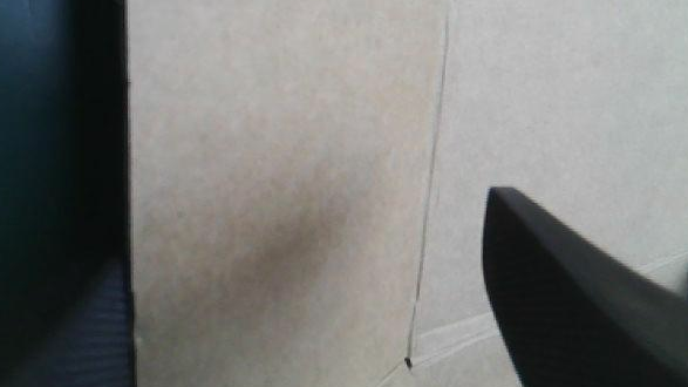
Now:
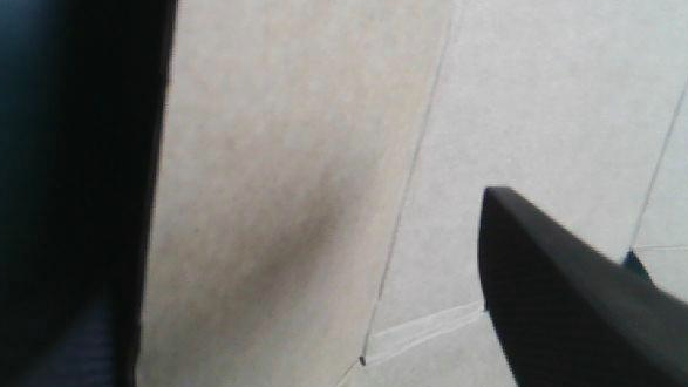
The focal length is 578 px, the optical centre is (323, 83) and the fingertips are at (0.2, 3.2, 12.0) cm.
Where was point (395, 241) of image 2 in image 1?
[426, 241]
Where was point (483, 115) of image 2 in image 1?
[501, 111]
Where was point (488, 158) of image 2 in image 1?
[514, 155]
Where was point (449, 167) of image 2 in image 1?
[472, 165]
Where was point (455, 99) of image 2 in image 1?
[466, 97]
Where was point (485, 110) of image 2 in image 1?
[503, 107]
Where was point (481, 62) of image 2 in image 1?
[489, 59]
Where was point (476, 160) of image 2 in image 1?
[501, 157]
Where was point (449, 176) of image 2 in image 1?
[474, 174]
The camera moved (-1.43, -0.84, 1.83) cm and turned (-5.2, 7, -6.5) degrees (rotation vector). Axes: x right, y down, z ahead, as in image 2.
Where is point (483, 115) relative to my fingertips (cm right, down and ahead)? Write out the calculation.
In image 1: (501, 111)
Lens distortion: small
With the camera's turn undone = (501, 111) rotated by (5.2, -7, 6.5) degrees = (425, 74)
Shift in x = 425 - 483 = -58 px
Pixels from centre = 425 - 323 = 102 px
Depth = (focal length * move right - pixels from centre * move ahead) / shift = (578 * (-1.43) - 102 * 1.83) / (-58) = (-826.54 - 186.66) / (-58) = -1013.2 / (-58) = 17.5 cm
Right of the camera = (x - centre x) * depth / focal length = (483 - 323) * 17.5 / 578 = 4.8 cm
Down from the camera = (y - centre y) * depth / focal length = (115 - 83) * 17.5 / 578 = 1.0 cm
From the fingertips = (right, down, depth) - fingertips = (4.8, 1.0, 17.5) - (0.2, 3.2, 12.0) = (4.6, -2.2, 5.5) cm
Would closing now pinch that exact spot? no
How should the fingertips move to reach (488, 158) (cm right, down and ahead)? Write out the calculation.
In image 1: (514, 155)
Lens distortion: small
With the camera's turn undone = (514, 155) rotated by (5.2, -7, 6.5) degrees = (431, 117)
Shift in x = 431 - 488 = -57 px
Pixels from centre = 431 - 323 = 108 px
Depth = (focal length * move right - pixels from centre * move ahead) / shift = (578 * (-1.43) - 108 * 1.83) / (-57) = (-826.54 - 197.64) / (-57) = -1024.18 / (-57) = 18.0 cm
Right of the camera = (x - centre x) * depth / focal length = (488 - 323) * 18.0 / 578 = 5.1 cm
Down from the camera = (y - centre y) * depth / focal length = (158 - 83) * 18.0 / 578 = 2.3 cm
From the fingertips = (right, down, depth) - fingertips = (5.1, 2.3, 18.0) - (0.2, 3.2, 12.0) = (4.9, -0.9, 6.0) cm
Would closing now pinch that exact spot? no
